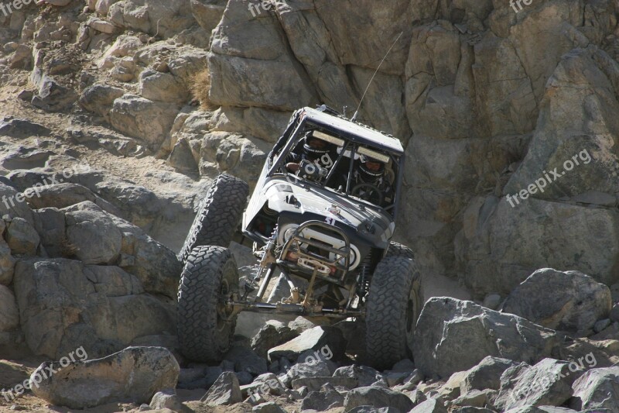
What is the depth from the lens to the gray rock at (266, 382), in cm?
1316.8
